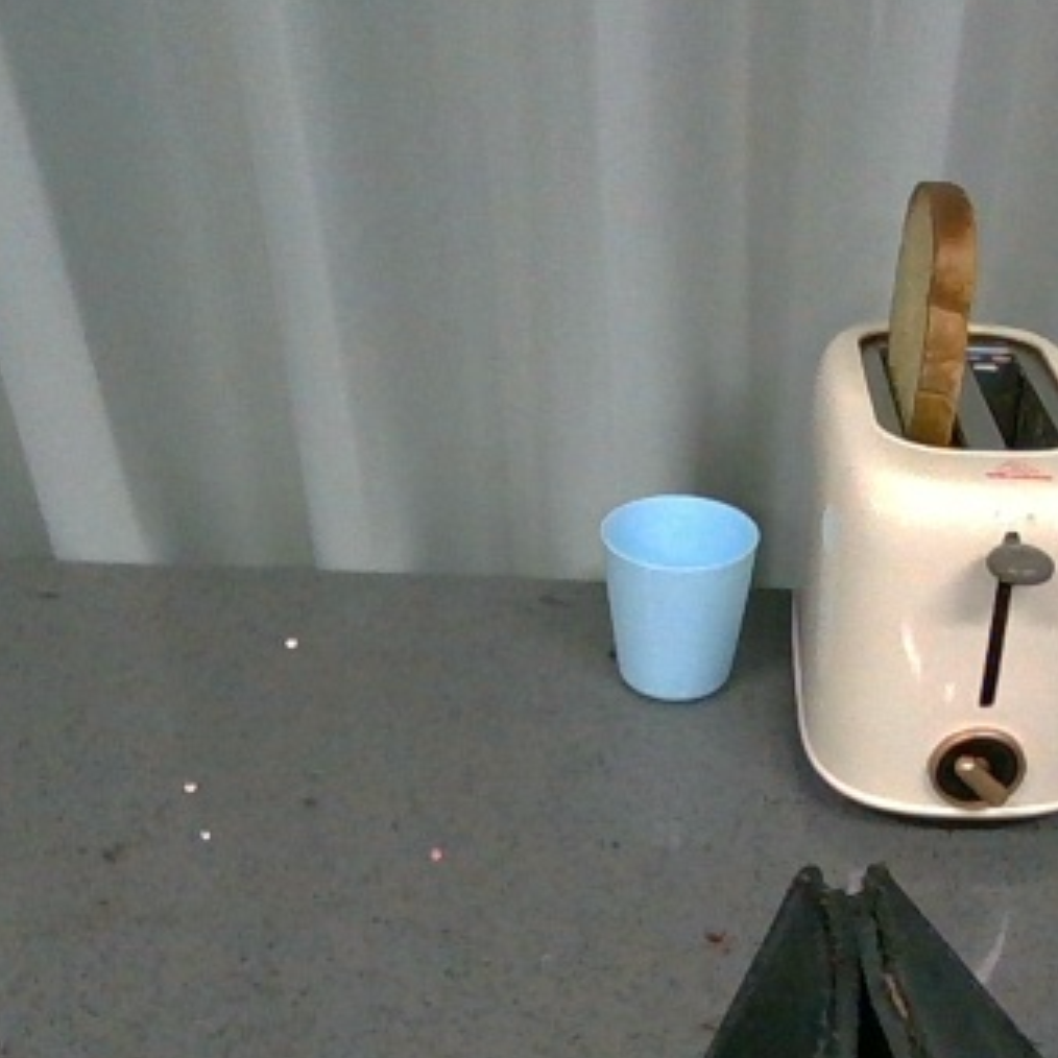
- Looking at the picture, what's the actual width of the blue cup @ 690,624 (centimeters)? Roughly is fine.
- 7cm.
